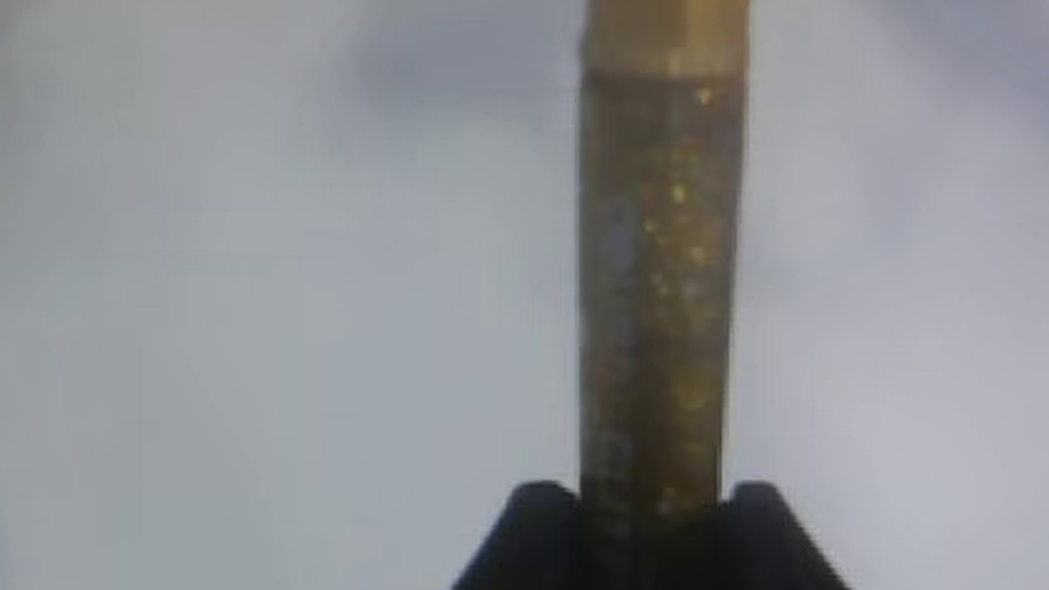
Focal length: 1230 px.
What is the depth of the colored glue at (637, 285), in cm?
10.5
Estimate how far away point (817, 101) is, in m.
0.412
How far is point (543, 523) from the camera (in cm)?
10.7
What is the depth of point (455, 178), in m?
0.348
